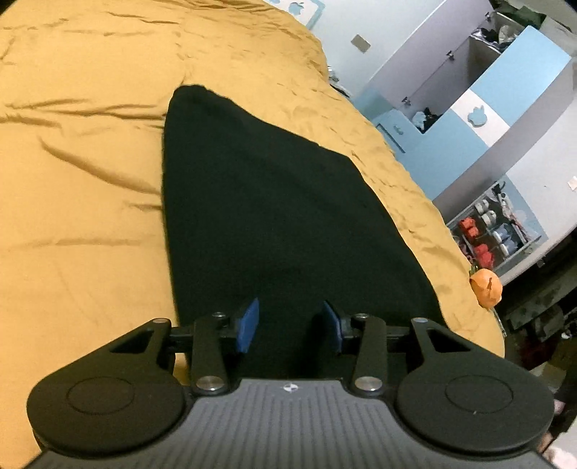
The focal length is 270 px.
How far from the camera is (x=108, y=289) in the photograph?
0.445 feet

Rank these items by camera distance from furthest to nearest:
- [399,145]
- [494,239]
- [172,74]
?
[399,145] → [494,239] → [172,74]

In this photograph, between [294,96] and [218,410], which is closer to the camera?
[218,410]

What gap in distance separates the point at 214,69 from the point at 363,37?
5.905ft

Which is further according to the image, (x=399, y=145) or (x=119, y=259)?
(x=399, y=145)

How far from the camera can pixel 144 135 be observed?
9.11 inches

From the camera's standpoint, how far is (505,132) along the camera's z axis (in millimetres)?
1068

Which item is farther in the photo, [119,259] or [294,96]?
[294,96]

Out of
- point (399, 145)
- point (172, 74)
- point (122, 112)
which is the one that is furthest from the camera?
point (399, 145)

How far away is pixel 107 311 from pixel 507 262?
1.943 meters

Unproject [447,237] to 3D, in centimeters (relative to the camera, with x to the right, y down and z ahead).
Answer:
(37.6, -0.3, 55.3)

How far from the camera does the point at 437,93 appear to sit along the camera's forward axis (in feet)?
5.348

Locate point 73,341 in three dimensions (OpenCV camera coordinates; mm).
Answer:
(-119, 57, 104)

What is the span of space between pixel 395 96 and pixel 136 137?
1.925 meters

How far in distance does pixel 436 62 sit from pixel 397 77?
35.5 cm

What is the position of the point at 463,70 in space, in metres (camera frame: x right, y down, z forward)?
(1.356, -1.301, 1.432)

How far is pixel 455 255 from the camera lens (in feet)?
1.557

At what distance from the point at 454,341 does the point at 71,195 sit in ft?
0.799

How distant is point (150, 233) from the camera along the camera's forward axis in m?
0.177

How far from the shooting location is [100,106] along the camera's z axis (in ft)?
0.706

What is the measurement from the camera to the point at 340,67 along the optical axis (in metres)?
1.789

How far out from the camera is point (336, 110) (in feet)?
2.412

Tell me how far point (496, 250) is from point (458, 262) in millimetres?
1328
